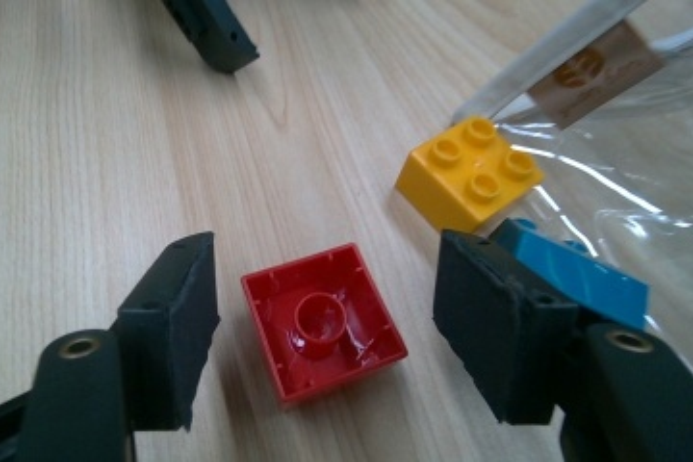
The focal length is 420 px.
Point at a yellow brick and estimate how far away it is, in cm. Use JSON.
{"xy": [468, 174], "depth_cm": 13.0}
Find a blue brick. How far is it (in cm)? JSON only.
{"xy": [588, 276], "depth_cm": 10.1}
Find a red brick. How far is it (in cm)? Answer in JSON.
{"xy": [324, 320], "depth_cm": 11.4}
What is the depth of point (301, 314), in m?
0.097
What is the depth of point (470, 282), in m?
0.082
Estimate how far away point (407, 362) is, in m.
0.119
